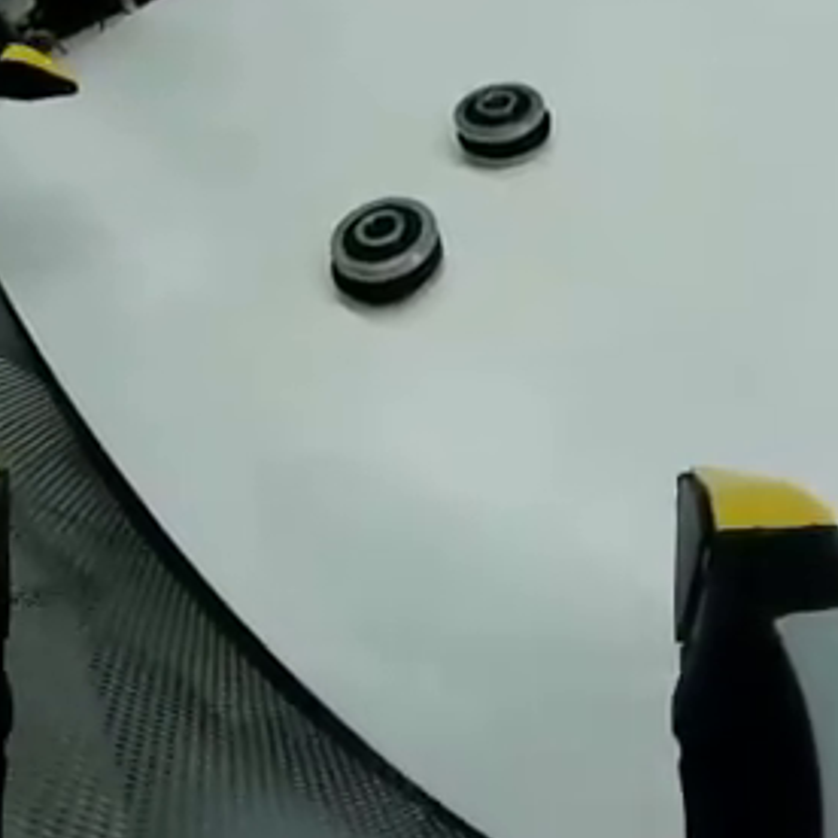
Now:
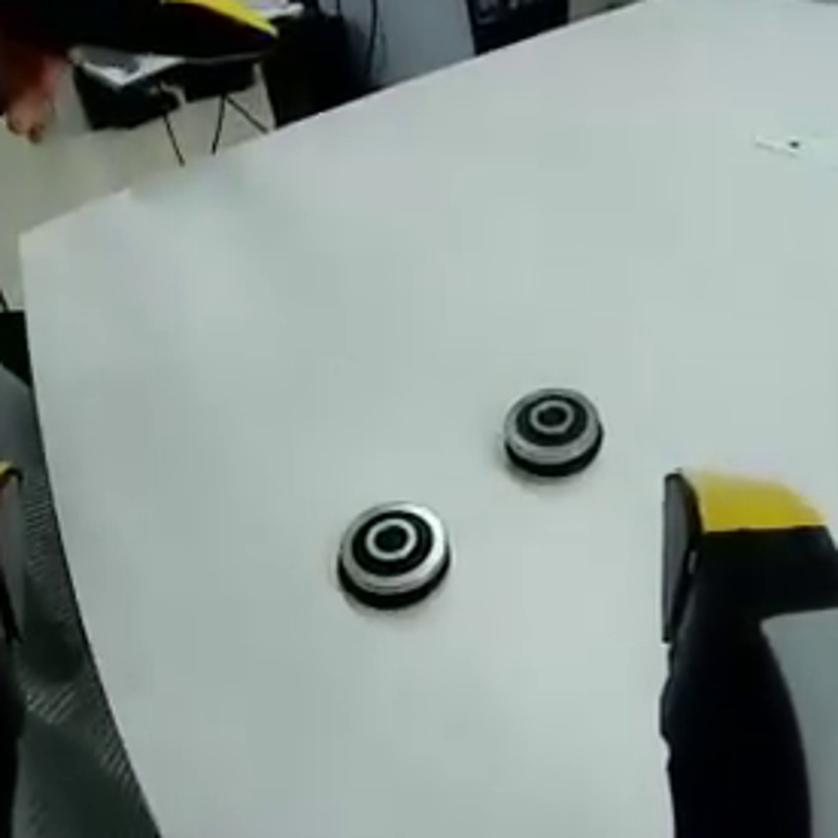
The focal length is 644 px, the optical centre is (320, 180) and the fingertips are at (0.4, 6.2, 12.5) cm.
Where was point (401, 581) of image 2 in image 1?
[395, 264]
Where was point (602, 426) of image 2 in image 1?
[547, 107]
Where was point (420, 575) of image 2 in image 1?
[413, 256]
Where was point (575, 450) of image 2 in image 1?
[524, 127]
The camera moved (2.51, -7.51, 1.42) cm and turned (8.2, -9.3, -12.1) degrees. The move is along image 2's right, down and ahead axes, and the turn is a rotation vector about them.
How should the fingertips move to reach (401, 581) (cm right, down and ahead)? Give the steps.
In image 1: (395, 264)
Lens distortion: too large to triangulate
Depth ≈ 19.9 cm
Right of the camera ≈ 2.9 cm
Down from the camera ≈ 14.5 cm
From the fingertips = (right, down, depth) - fingertips = (2.9, 14.5, 19.9) - (0.4, 6.2, 12.5) = (2.5, 8.3, 7.4) cm
Between the fingers? no
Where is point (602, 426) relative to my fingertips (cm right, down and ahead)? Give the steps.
In image 1: (547, 107)
Lens distortion: too large to triangulate
Depth ≈ 24.5 cm
Right of the camera ≈ 12.2 cm
Down from the camera ≈ 10.6 cm
From the fingertips = (right, down, depth) - fingertips = (12.2, 10.6, 24.5) - (0.4, 6.2, 12.5) = (11.8, 4.4, 12.0) cm
Between the fingers? no
